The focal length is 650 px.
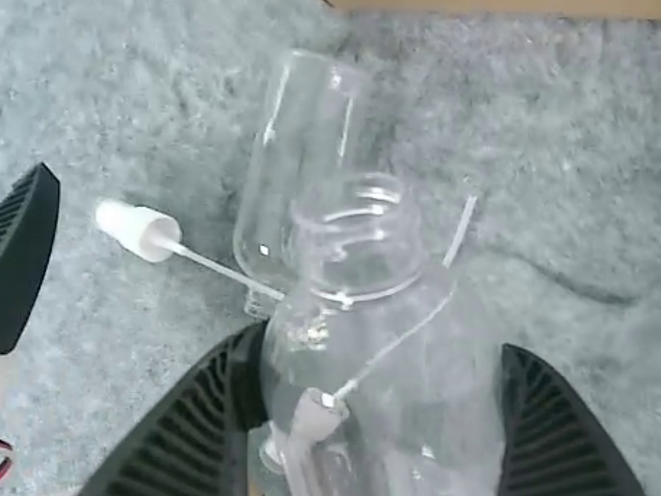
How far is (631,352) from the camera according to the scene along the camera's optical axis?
0.802 feet

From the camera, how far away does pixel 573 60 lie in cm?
25.7

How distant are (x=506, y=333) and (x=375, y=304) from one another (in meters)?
0.157

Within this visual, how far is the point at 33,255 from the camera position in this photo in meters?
0.227

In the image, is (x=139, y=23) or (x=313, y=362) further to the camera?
(x=139, y=23)

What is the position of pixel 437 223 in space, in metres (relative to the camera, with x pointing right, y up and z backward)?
(0.046, 0.011, -0.279)

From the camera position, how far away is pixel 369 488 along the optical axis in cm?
12.9

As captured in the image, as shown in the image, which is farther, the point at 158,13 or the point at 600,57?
the point at 158,13

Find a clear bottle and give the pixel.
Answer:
[363, 321]

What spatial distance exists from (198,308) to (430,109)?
0.147 meters

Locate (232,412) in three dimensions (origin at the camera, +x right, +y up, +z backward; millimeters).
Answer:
(-16, -28, -111)

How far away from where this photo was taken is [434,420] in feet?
0.404

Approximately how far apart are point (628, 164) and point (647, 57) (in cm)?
4.2

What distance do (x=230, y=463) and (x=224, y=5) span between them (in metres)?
0.277

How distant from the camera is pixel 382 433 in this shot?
12.5 cm

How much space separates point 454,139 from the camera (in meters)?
0.277

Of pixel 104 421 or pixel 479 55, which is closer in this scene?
pixel 479 55

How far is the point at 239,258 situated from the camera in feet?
1.038
